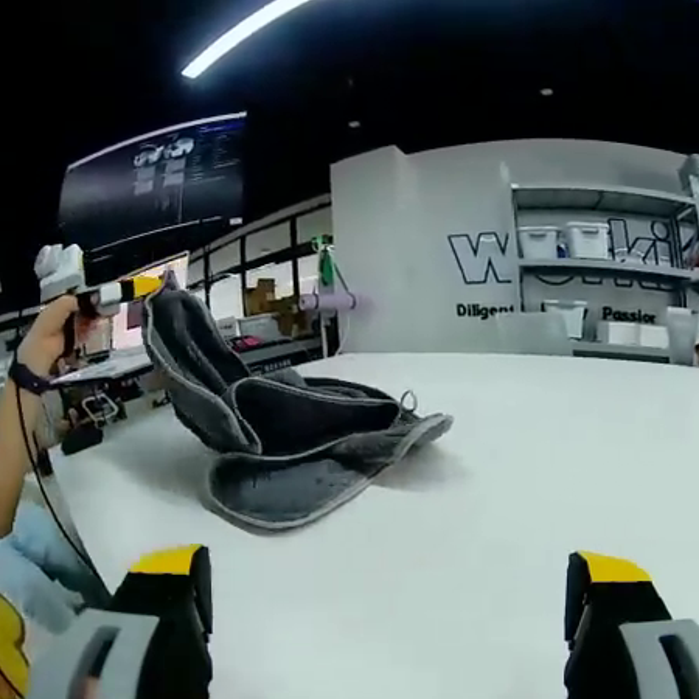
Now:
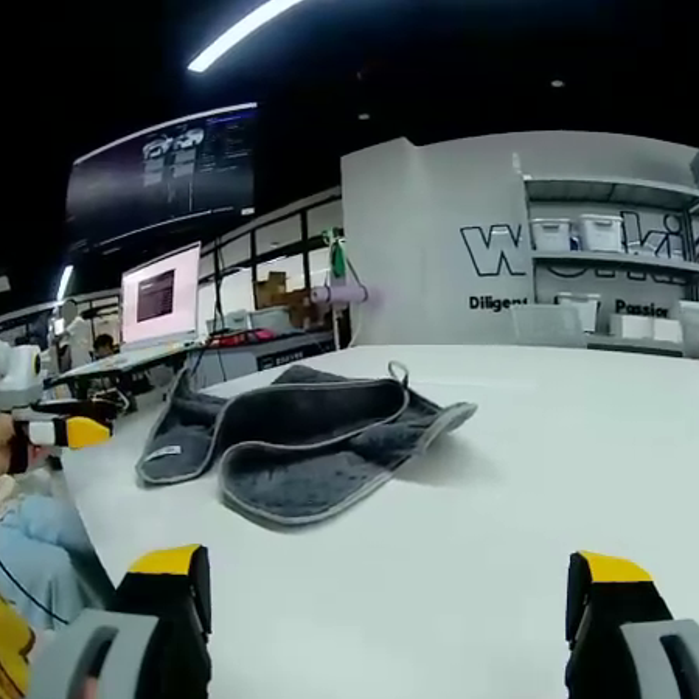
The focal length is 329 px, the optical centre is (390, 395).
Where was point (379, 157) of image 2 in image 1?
[369, 165]
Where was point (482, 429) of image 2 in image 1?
[463, 436]
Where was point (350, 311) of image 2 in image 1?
[338, 319]
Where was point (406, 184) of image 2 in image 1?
[394, 191]
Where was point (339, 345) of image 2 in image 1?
[327, 353]
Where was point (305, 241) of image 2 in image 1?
[294, 248]
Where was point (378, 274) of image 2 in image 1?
[366, 281]
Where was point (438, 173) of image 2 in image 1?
[427, 181]
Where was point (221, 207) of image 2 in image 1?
[209, 217]
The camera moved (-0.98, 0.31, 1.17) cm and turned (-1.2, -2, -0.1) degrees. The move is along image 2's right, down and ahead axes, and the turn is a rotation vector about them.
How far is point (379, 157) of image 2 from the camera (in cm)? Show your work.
In image 1: (369, 165)
Lens distortion: too large to triangulate
Depth by eye ≈ 236.0 cm
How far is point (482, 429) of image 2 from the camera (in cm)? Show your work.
In image 1: (463, 436)
Lens distortion: small
With the camera's turn undone = (463, 436) rotated by (1.2, 2, 0.1) degrees = (475, 429)
Shift in x = 475 - 482 = -7 px, too small to triangulate
Depth by eye ≈ 38.2 cm
